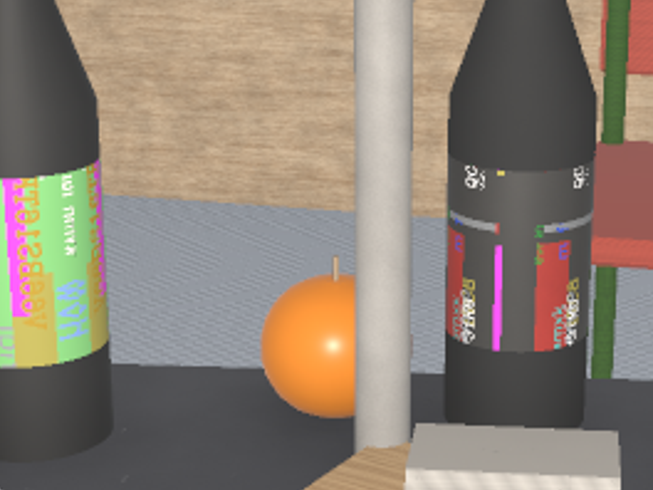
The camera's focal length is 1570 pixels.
What's the range from the camera to the surface at 132,327 in inches? Roughly is fine. 103 in
Any idea how far the surface at 307,454 is from the bottle @ 520,174 in inches? Roughly is fine. 6 in
Is the surface at 439,266 more in the foreground than the bottle @ 520,174? no
Need the farther of the surface at 434,402 and the surface at 389,167 from the camera. the surface at 434,402
quick q: the surface at 307,454 under 59 in from the cam? yes
Give the depth of the surface at 77,337 relative to the camera. Use inches. Roughly is fine. 25 in
distance the surface at 77,337 and the surface at 439,266
Use inches. Roughly is fine. 90 in
For this image, determine the depth of the surface at 100,412. Use inches. Roughly is fine. 25 in
